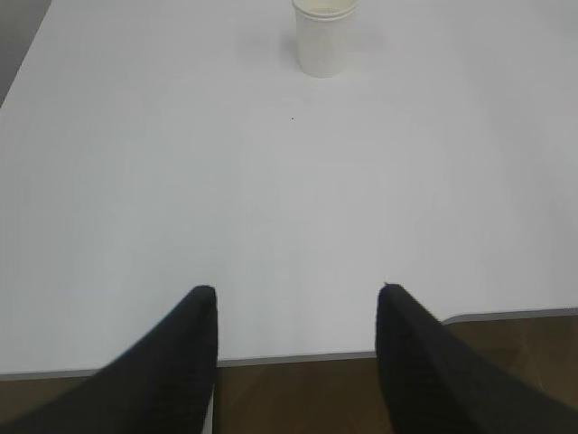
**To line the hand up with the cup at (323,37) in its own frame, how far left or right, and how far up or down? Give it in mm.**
The alignment correction needed for the cup at (323,37) in the tool frame is 33 millimetres to the right and 66 millimetres up.

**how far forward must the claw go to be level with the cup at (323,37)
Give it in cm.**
That'd be 42.4 centimetres.

